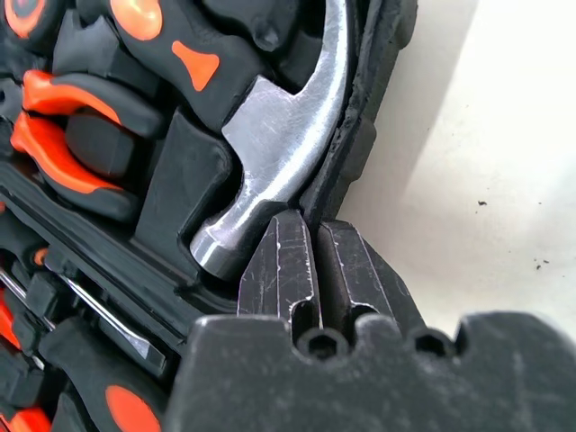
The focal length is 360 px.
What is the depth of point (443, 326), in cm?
10.8
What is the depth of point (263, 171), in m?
0.095
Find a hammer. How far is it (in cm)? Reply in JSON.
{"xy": [269, 143], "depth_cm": 9.4}
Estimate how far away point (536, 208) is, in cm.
10.0
